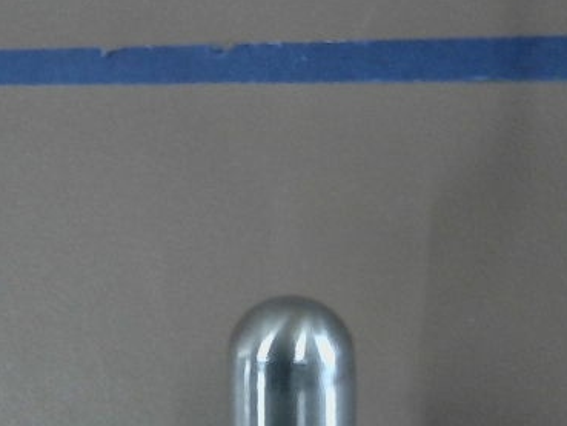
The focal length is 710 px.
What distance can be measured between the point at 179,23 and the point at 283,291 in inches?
2.91

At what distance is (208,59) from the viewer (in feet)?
0.60

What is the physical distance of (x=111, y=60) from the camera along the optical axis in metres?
0.19

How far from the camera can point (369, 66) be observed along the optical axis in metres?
0.17

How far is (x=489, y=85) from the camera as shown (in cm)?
16.6

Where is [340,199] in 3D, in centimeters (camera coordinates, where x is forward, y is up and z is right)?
(17.9, 0.3, 1.4)

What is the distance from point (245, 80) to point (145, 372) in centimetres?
8.6

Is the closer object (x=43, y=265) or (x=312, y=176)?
(x=312, y=176)

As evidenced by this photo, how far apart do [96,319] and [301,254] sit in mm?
64

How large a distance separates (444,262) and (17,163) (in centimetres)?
12.0

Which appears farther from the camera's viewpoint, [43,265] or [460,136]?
[43,265]

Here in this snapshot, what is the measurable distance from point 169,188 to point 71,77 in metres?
0.04

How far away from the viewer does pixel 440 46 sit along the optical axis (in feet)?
0.55

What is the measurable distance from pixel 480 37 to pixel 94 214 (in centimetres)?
11.0

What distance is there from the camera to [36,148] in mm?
198

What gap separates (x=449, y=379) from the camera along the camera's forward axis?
178 mm

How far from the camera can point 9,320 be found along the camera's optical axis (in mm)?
208

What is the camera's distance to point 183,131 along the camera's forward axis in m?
0.19

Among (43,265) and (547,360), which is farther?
(43,265)

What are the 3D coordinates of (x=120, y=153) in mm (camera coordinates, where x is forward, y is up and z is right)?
(191, 16, -44)

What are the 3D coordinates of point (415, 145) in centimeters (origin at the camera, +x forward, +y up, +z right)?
(17.2, 1.6, 3.1)
